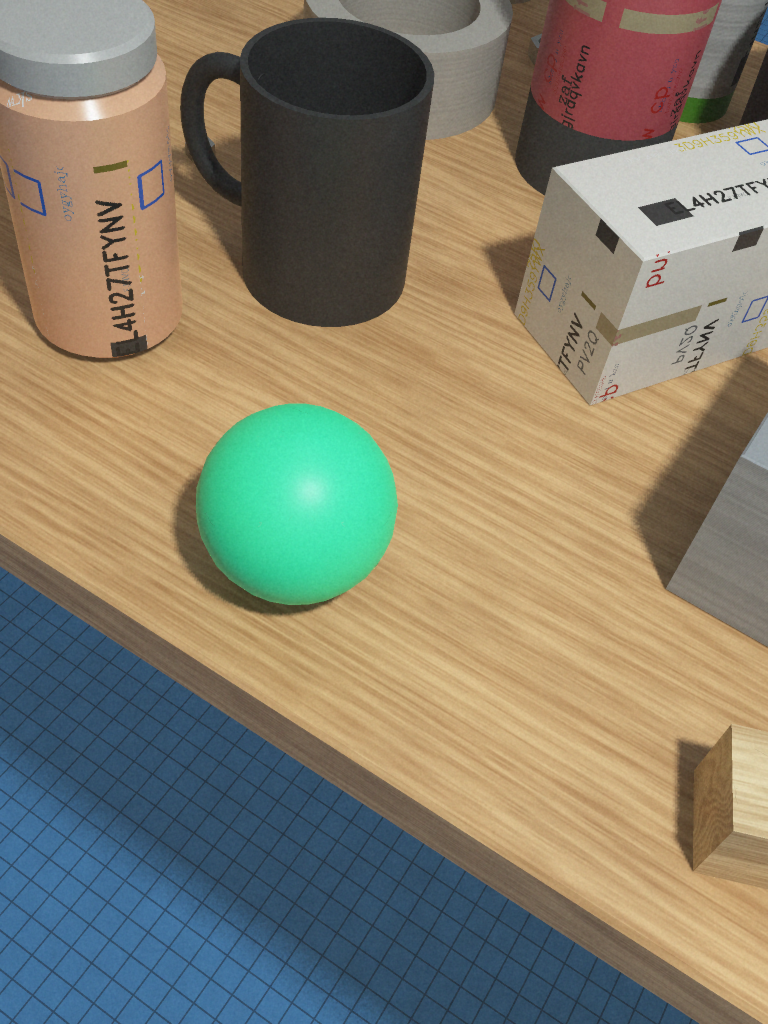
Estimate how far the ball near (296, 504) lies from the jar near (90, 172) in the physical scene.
0.140 m
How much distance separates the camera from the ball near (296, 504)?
0.307 m
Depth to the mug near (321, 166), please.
0.383 m
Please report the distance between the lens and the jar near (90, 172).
0.347 m
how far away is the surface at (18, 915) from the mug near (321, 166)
0.872 m
